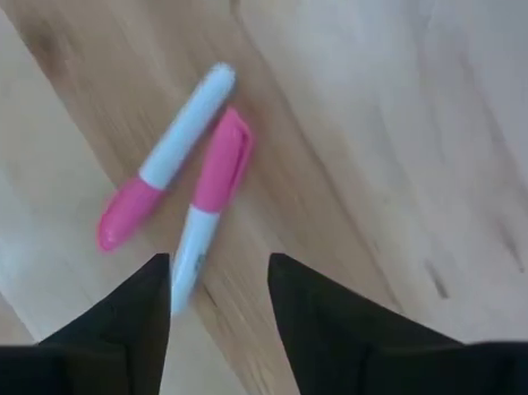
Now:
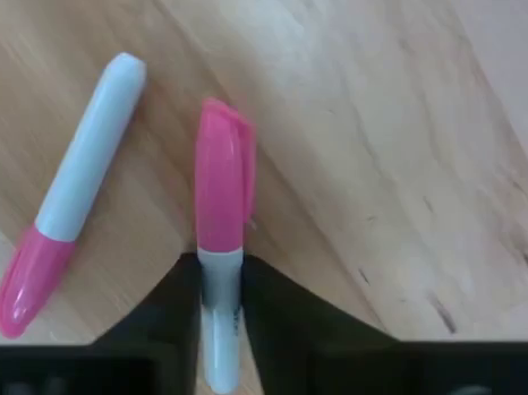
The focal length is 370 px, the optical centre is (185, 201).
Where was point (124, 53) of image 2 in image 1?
[220, 62]
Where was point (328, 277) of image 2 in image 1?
[347, 241]
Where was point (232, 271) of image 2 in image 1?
moved
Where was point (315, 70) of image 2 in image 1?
[352, 87]
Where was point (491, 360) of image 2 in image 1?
on the gripper
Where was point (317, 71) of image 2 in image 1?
[354, 88]
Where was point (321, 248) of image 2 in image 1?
[344, 218]
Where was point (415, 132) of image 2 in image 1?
[424, 138]
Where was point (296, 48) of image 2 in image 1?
[340, 70]
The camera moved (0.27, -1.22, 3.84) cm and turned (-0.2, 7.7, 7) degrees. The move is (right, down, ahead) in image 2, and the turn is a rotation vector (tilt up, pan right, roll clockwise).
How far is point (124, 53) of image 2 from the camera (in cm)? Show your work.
Match in image 1: (220, 62)
Lens distortion: small
Corrected for the turn = (220, 62) rotated by (0.2, -7.7, -7) degrees = (153, 60)
Shift in x = 153 - 124 = 29 px
Pixels from centre = 153 - 185 = -32 px
Depth = (focal length * move right - pixels from centre * move ahead) / shift = (370 * 0.27 - (-32) * 3.84) / 29 = (99.9 - (-122.88)) / 29 = 222.78 / 29 = 7.7 cm
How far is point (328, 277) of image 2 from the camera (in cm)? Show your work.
Match in image 1: (347, 241)
Lens distortion: small
Corrected for the turn = (347, 241) rotated by (0.2, -7.7, -7) degrees = (294, 222)
Shift in y = 222 - 277 = -55 px
Pixels from centre = 222 - 201 = 21 px
Depth = (focal length * move down - pixels from centre * move ahead) / shift = (370 * (-1.22) - 21 * 3.84) / (-55) = (-451.4 - 80.64) / (-55) = -532.04 / (-55) = 9.7 cm
